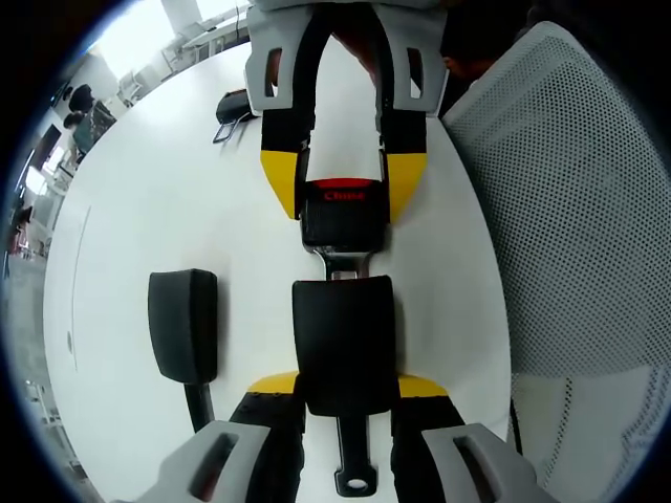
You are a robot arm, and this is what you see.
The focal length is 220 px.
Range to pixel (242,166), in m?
0.16 meters.
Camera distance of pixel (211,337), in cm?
12 centimeters.
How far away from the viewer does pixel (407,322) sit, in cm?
13 centimeters.
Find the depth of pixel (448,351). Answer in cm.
12 centimeters.
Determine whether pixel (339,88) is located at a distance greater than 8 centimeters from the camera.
Yes.
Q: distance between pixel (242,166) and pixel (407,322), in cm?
18 centimeters.
